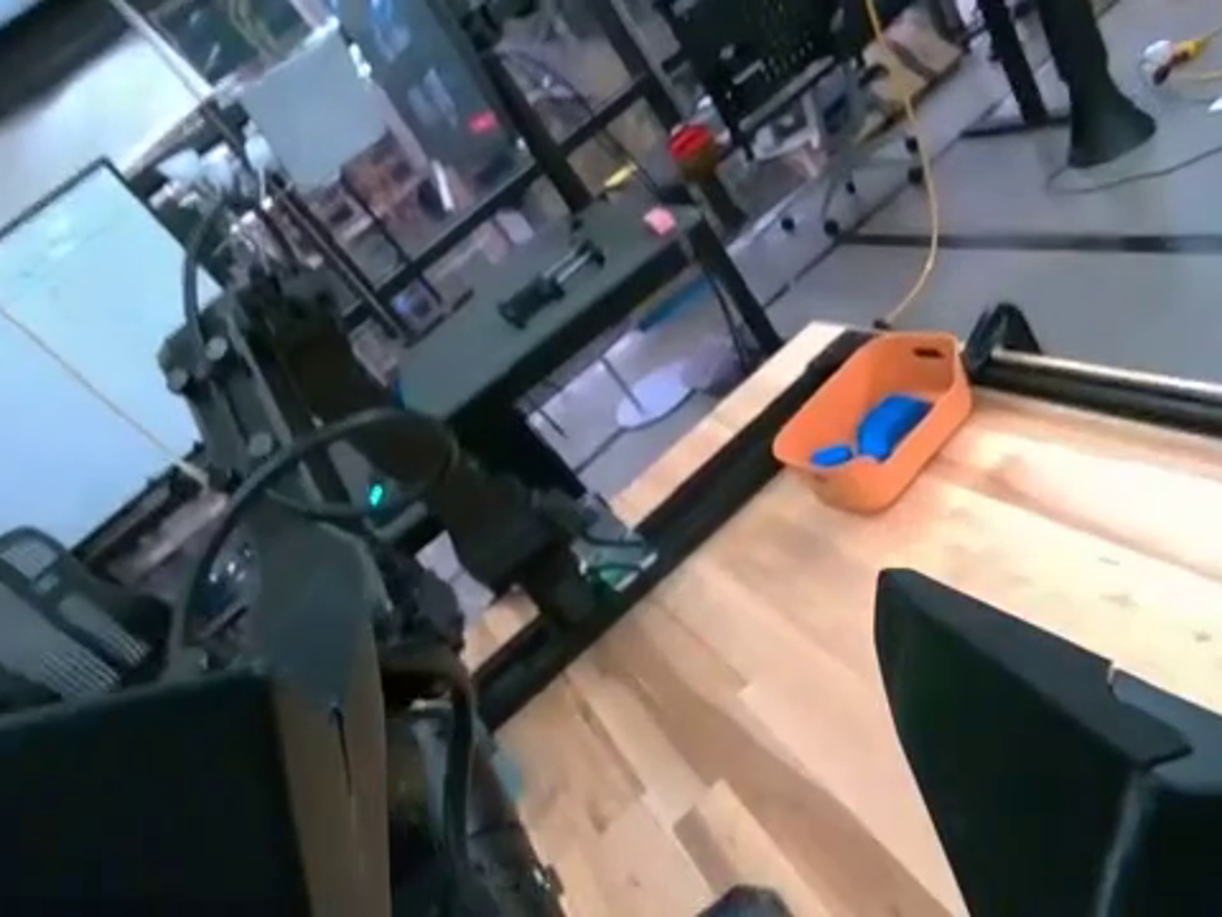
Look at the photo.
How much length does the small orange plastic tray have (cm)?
16.5 centimetres or so.
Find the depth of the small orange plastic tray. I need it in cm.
Approximately 70.0 centimetres.
